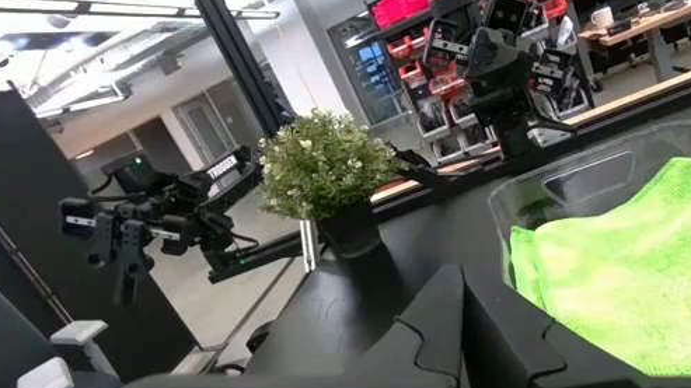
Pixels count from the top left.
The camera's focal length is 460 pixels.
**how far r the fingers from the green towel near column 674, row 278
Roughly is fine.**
20 centimetres

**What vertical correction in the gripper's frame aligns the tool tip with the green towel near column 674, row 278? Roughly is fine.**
7 centimetres down

